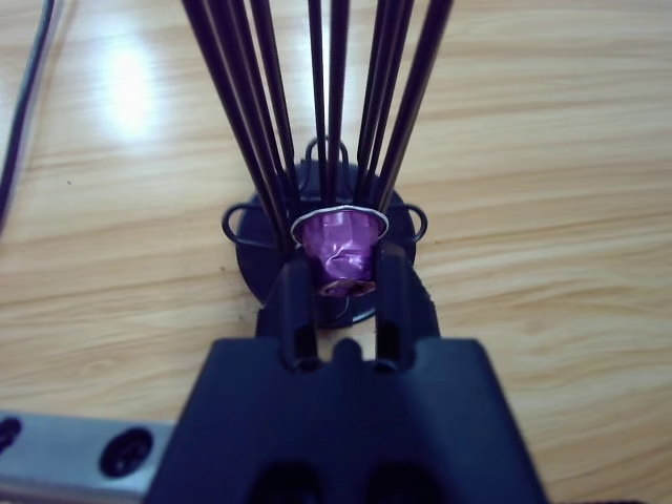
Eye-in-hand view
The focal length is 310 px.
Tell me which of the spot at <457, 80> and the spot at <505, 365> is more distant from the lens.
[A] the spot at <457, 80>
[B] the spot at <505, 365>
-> A
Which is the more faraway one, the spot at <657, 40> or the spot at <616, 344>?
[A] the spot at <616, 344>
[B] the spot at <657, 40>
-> B
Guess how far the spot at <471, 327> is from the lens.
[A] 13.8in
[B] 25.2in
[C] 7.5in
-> C
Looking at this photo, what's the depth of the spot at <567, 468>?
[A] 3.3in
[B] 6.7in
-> B
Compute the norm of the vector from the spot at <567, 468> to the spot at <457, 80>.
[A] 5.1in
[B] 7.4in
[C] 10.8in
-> C
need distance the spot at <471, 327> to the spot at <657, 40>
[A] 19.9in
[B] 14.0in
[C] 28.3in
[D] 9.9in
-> B
